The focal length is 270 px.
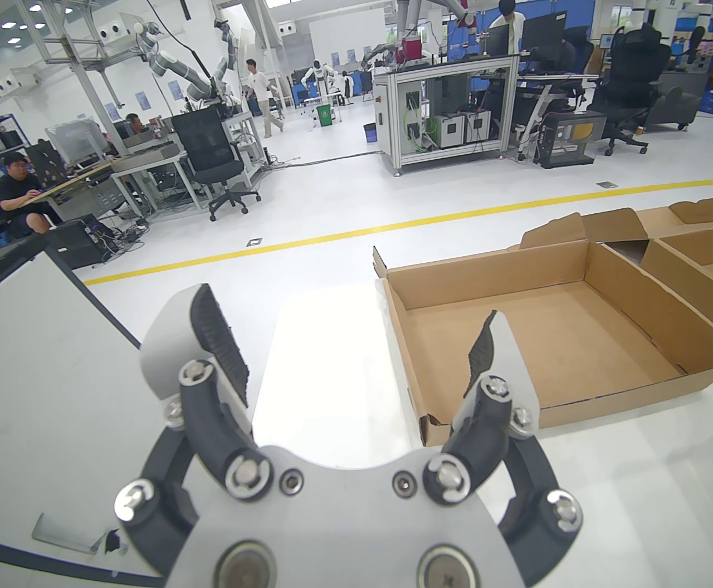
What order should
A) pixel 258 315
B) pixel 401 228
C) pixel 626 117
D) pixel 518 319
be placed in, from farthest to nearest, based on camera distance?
pixel 626 117
pixel 401 228
pixel 258 315
pixel 518 319

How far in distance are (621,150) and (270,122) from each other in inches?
225.63

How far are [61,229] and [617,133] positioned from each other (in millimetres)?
5775

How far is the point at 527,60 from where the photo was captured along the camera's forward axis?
2.464 m

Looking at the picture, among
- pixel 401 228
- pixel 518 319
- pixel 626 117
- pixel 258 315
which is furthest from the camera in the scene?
pixel 626 117

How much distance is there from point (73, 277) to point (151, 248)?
273.3cm

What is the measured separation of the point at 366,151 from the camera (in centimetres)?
375.6

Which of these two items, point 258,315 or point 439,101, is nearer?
point 258,315

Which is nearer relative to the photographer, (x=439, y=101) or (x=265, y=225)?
(x=265, y=225)

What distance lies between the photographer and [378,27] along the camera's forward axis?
16.610ft

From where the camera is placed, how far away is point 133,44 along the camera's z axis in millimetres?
3239

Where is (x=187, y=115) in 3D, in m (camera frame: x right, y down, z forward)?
(-1.538, -1.759, 2.462)

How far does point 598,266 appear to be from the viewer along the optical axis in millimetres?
374

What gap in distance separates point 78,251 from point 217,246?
162.4cm

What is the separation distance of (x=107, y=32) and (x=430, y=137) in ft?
14.734

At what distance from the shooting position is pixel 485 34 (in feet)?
8.216

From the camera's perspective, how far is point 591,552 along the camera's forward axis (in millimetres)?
182

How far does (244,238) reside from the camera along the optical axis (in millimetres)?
2426

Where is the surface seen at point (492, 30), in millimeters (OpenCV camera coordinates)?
(1462, -2689, 2453)

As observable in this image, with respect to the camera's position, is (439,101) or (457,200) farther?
(439,101)

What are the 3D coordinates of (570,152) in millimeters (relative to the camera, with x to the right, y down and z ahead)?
(2288, -1490, 2572)

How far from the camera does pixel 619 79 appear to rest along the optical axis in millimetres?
2153

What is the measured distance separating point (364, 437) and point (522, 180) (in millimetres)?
2942
